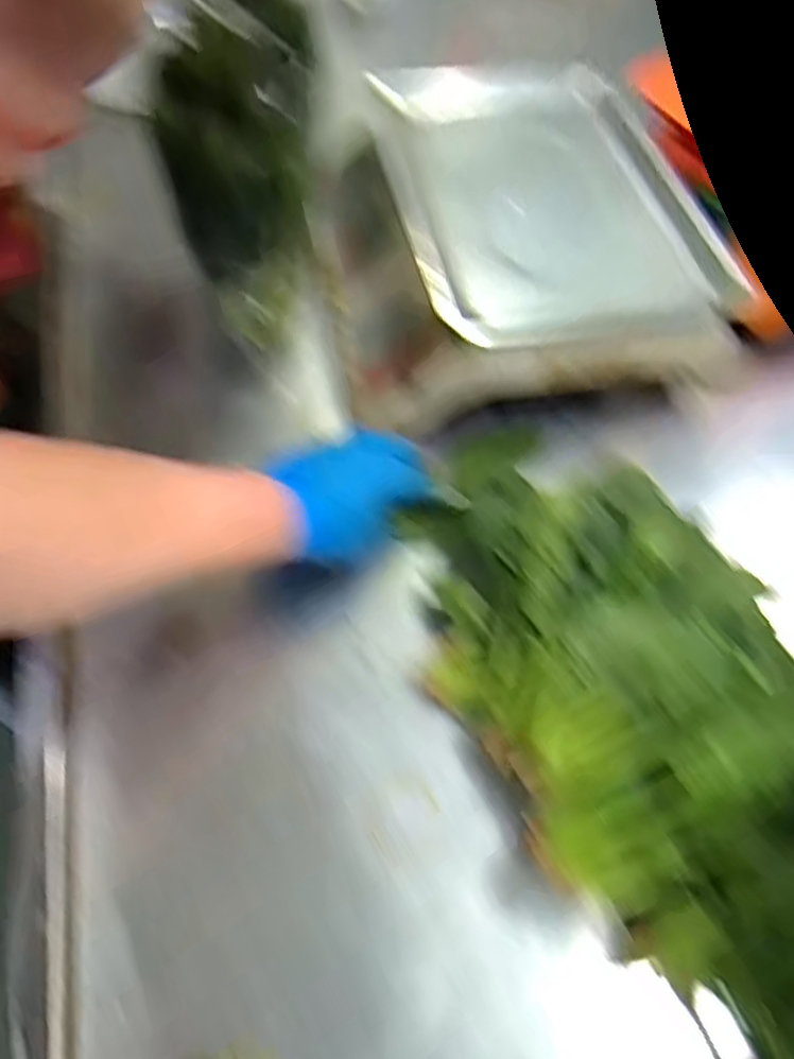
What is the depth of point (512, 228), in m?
0.578
